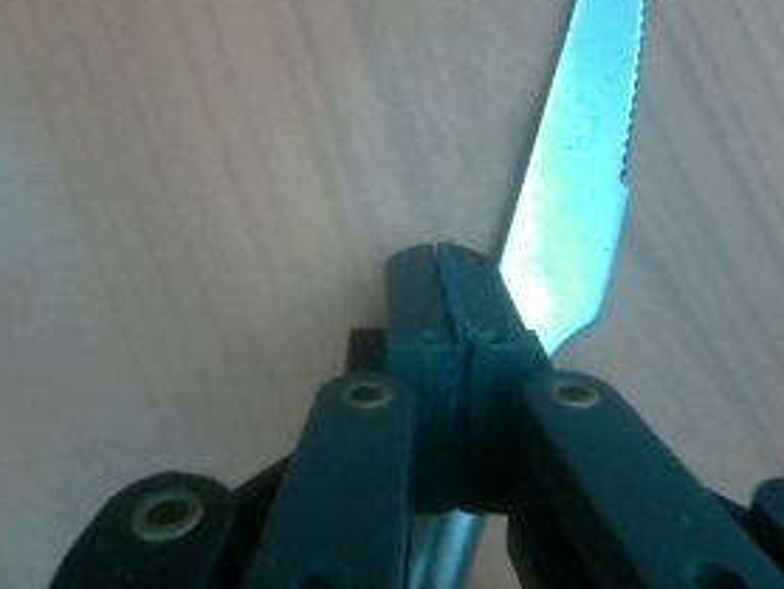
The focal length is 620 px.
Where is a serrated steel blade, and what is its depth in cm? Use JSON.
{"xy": [565, 229], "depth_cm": 11.6}
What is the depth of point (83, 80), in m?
0.11
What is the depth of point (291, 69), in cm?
11.6
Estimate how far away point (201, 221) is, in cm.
11.2
